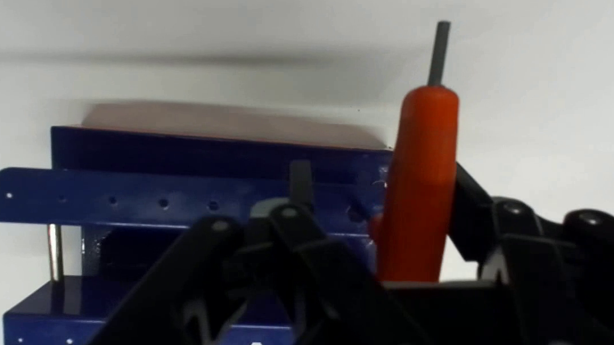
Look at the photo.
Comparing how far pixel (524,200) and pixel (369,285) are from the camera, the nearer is pixel (369,285).
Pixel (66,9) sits 24.9 cm from the camera.
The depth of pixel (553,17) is 25.4 cm.
